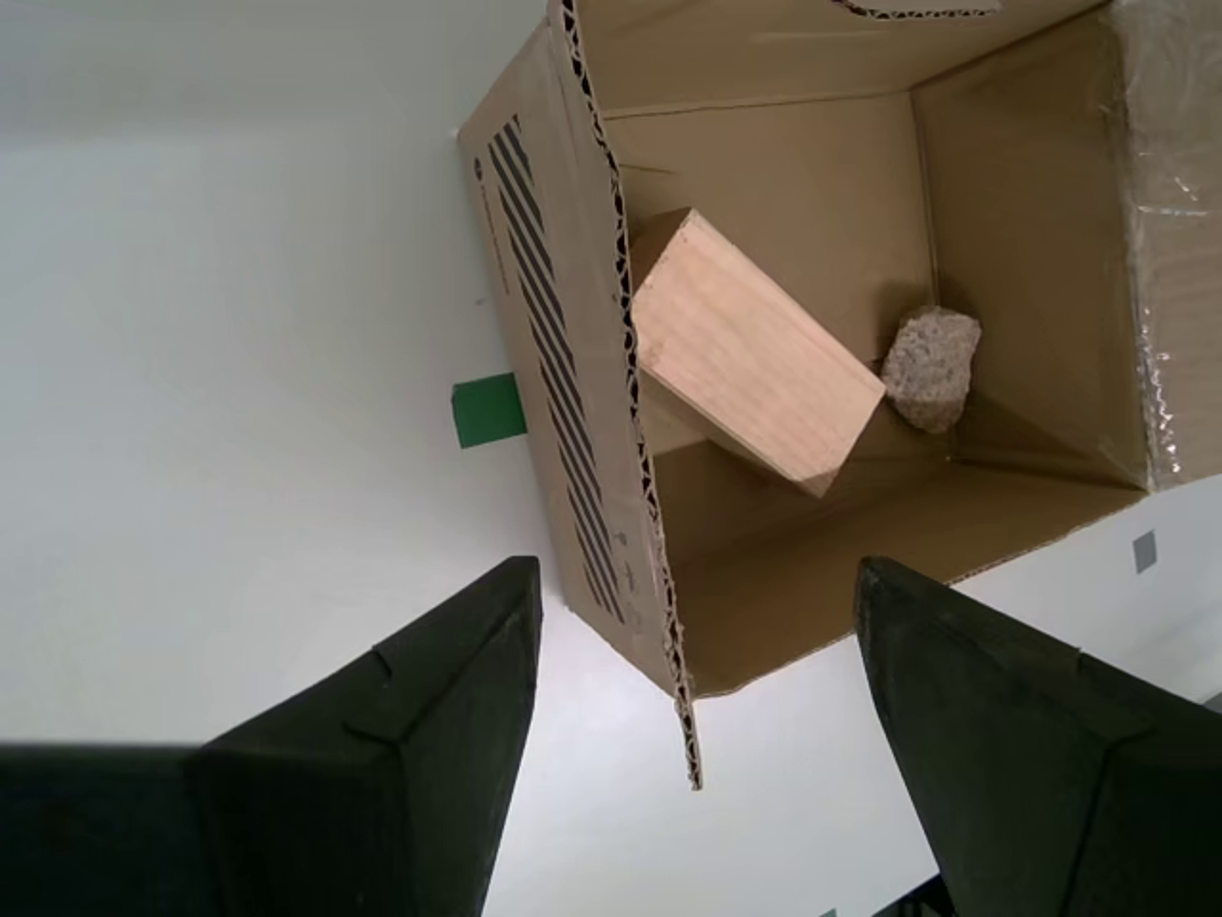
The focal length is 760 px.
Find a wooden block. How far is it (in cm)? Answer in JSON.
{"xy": [778, 392], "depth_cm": 32.5}
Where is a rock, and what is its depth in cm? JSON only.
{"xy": [927, 371], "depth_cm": 38.4}
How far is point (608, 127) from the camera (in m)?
0.322
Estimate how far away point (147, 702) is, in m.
0.281
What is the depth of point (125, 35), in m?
0.252
